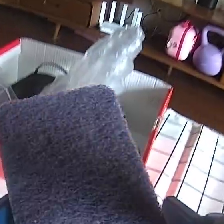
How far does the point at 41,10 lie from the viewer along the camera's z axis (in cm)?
188.4

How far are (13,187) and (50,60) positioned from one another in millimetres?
414

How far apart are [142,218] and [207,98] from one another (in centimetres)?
170.0

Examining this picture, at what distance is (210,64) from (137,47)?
136.0cm

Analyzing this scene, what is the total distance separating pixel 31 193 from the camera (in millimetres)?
114

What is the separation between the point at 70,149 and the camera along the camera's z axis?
0.12 meters

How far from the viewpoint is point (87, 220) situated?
0.369 feet

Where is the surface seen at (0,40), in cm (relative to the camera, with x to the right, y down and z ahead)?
(-74.1, -49.0, 186.1)

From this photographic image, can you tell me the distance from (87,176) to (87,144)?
14mm

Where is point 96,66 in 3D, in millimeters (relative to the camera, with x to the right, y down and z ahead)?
(-16, -47, 306)

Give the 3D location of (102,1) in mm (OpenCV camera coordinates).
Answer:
(-49, -691, 1766)

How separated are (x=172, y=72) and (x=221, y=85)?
1.252ft

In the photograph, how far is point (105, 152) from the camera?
12.5 centimetres

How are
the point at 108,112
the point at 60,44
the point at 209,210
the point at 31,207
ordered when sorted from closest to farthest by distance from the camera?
the point at 31,207, the point at 108,112, the point at 209,210, the point at 60,44

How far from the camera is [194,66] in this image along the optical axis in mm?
1639

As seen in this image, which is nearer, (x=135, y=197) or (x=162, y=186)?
(x=135, y=197)

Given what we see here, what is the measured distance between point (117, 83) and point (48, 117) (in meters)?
0.17

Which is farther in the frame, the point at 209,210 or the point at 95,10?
the point at 95,10

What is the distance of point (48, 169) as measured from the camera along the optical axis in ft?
0.39

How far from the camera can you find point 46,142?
0.12 m

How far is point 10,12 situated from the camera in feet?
7.39

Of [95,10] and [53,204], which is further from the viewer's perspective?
[95,10]

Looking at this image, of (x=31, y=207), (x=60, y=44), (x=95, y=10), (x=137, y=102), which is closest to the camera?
(x=31, y=207)
